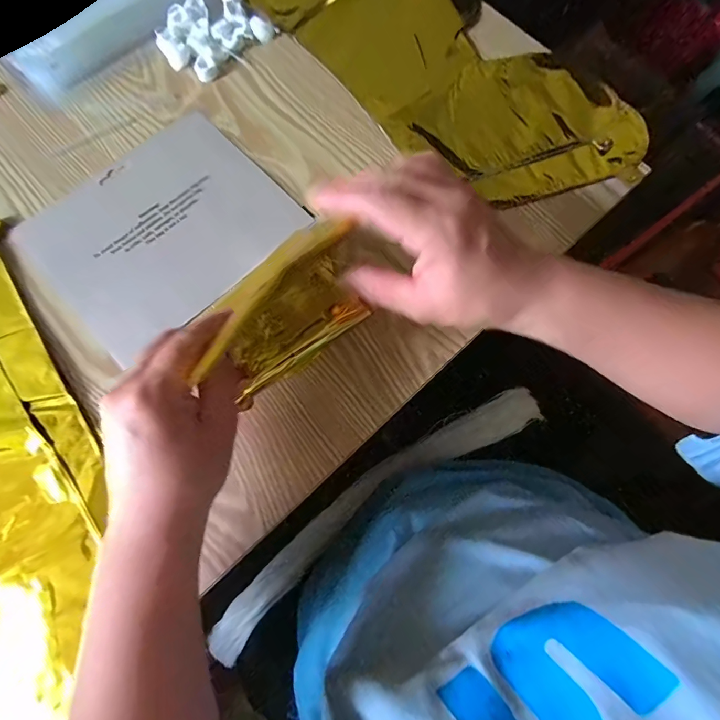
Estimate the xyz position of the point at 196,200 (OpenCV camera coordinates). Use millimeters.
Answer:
(-141, -138, 364)

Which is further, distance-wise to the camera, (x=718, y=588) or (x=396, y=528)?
(x=396, y=528)

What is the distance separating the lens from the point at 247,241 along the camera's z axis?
0.35 meters

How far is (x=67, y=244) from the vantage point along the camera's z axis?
0.35 meters

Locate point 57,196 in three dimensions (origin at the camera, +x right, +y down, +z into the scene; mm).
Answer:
(-260, -141, 367)

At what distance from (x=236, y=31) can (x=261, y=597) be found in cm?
57.6

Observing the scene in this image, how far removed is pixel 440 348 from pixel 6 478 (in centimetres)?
32.1

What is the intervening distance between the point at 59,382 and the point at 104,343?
41mm

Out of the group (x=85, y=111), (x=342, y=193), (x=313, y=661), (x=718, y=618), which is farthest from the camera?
(x=85, y=111)

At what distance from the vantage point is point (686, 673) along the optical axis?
0.15 metres

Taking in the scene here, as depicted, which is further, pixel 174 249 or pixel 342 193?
pixel 174 249

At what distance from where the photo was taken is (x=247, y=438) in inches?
12.23

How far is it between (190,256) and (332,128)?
0.18 metres

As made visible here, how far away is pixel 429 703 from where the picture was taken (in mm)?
187

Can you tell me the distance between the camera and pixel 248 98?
15.78 inches

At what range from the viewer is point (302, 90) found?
40.3 centimetres

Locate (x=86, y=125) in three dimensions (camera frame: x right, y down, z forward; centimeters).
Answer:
(-25.1, -21.5, 39.0)

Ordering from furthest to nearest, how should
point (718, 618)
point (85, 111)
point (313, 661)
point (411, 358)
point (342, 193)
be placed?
point (85, 111) > point (313, 661) > point (411, 358) > point (342, 193) > point (718, 618)

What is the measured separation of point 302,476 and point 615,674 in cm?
20.2

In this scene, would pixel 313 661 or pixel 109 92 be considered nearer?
pixel 313 661

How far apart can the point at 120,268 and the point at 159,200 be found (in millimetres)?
70

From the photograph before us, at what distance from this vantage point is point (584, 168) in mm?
375

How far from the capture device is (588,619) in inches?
7.03
